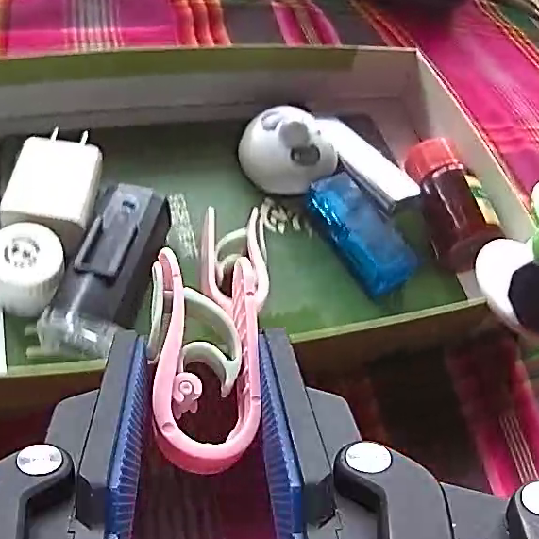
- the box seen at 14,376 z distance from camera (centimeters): 15
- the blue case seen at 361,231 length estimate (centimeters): 5
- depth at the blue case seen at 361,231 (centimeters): 22
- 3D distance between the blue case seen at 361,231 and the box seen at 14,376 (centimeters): 14
